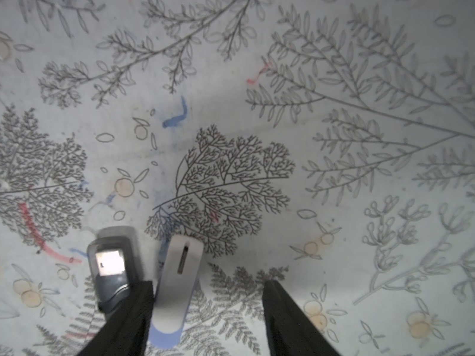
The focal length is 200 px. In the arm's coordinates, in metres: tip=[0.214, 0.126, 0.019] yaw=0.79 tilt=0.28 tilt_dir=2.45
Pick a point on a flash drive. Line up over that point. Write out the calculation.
Flash drive: at (180, 268)
Where the gripper would land: (209, 278)
Error right in the picture ≈ -0.014 m
Error up in the picture ≈ 0.009 m
Picture right, in the arm's axes = (cos(yaw), sin(yaw)) = (cos(0.79), sin(0.79)) = (0.704, 0.710)
Picture up, in the arm's axes = (-sin(yaw), cos(yaw)) = (-0.710, 0.704)
Move = error right × picture right + error up × picture up = -0.014 × (0.704, 0.710) + 0.009 × (-0.710, 0.704) = (-0.016, -0.004) m
New position = tip + move = (0.214, 0.126) + (-0.016, -0.004) = (0.198, 0.122) m
Distance to move = √((-0.016)² + (-0.004)²) = 0.016 m
Lined up before the move (within 0.02 m)? 0.016 < 0.02, so yes
